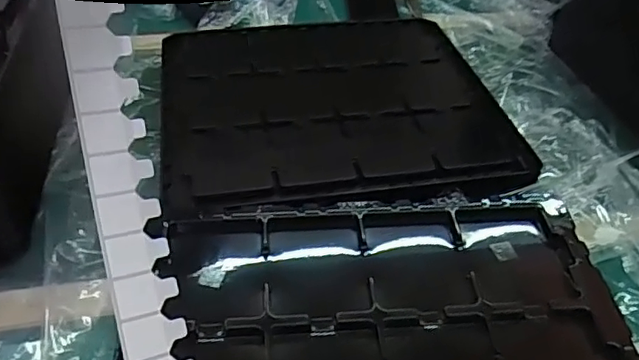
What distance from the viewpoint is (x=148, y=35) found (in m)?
0.80

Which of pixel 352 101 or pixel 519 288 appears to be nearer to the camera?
pixel 519 288

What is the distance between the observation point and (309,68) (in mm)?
711

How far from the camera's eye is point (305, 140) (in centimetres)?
59.1

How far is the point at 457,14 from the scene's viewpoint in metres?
0.87

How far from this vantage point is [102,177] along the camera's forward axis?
27.5 cm

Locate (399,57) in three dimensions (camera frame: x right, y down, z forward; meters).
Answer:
(0.104, -0.159, 0.734)

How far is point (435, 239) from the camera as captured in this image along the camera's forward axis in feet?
1.58

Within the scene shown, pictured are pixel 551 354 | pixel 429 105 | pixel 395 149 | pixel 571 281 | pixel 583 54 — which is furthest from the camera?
pixel 583 54

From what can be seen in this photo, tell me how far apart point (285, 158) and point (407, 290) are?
195 millimetres

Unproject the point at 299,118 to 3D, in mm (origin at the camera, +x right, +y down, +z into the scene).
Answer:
(-22, -68, 625)

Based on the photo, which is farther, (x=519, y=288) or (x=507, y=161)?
(x=507, y=161)

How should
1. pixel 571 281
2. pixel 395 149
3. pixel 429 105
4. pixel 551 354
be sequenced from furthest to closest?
pixel 429 105, pixel 395 149, pixel 571 281, pixel 551 354

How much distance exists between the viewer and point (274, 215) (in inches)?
19.21

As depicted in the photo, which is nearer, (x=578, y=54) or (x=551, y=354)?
(x=551, y=354)

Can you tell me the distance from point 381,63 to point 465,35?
7.22 inches

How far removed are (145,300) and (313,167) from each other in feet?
1.02

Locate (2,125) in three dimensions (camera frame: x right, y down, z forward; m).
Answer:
(-0.268, -0.046, 0.482)

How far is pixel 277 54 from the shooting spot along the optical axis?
2.390 feet

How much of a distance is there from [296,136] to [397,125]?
11.1cm

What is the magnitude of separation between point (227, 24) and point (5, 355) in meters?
0.52

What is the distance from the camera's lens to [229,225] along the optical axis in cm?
47.9

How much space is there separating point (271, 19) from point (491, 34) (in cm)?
32.4
